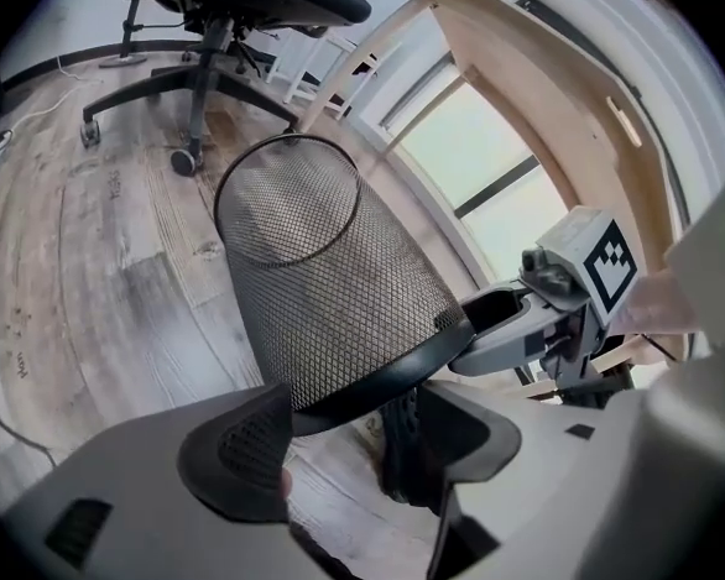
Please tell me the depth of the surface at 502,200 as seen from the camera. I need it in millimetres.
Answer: approximately 1040 mm
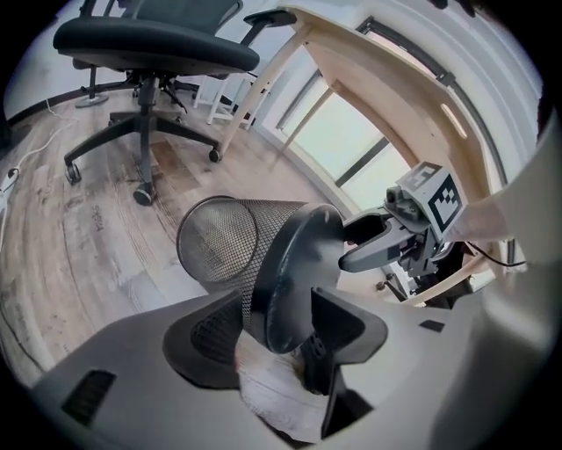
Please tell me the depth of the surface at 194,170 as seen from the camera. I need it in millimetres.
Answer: approximately 495 mm
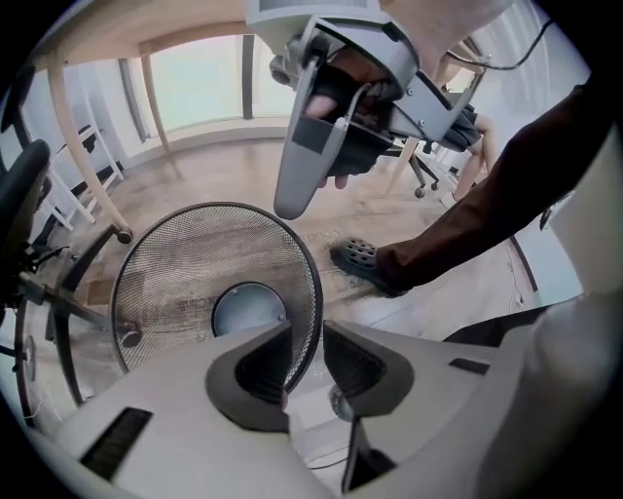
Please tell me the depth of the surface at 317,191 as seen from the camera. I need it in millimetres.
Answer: approximately 627 mm
